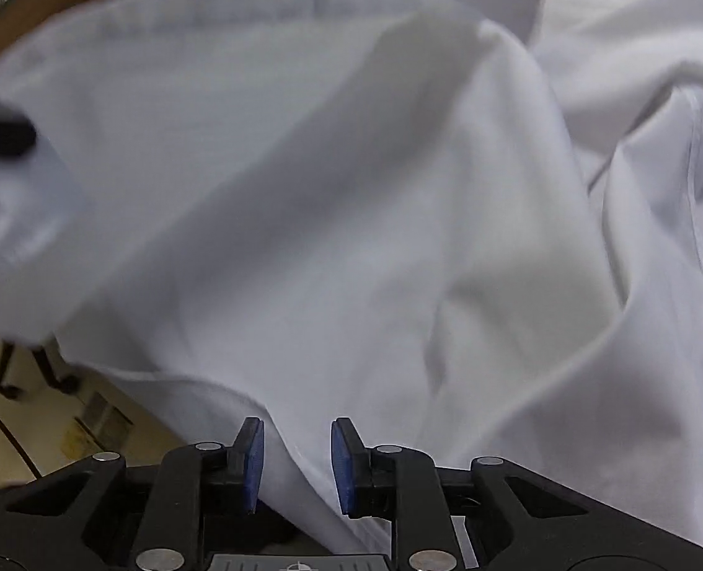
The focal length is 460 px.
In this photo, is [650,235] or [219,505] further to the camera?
[650,235]

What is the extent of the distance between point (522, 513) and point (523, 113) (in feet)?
0.49

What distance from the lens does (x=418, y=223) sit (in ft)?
0.66

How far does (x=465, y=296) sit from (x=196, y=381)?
128 millimetres

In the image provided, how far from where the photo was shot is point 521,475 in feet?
0.26

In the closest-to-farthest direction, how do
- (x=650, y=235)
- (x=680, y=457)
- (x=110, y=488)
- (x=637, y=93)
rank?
1. (x=110, y=488)
2. (x=680, y=457)
3. (x=650, y=235)
4. (x=637, y=93)

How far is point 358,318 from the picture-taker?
0.643 ft

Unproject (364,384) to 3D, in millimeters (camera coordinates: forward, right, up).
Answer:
(181, 6, -39)

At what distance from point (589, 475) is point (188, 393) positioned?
174mm

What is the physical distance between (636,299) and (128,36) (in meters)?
0.19

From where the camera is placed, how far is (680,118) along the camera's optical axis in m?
0.16

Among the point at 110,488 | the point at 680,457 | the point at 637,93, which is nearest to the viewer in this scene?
the point at 110,488

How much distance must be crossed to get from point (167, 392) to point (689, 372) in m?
0.22

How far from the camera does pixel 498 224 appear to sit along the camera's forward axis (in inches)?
6.16

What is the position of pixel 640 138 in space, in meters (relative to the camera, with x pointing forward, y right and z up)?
(0.156, 0.118, 0.061)

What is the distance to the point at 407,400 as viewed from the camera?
170mm

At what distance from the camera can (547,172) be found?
0.474ft

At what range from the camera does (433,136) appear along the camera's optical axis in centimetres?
20.9

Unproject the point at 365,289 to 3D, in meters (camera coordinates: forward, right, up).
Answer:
(0.200, 0.006, -0.002)

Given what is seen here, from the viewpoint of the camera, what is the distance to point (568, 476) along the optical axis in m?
0.11

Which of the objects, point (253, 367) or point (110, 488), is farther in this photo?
point (253, 367)

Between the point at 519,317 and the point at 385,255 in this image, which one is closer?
the point at 519,317

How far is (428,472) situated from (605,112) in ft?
0.61
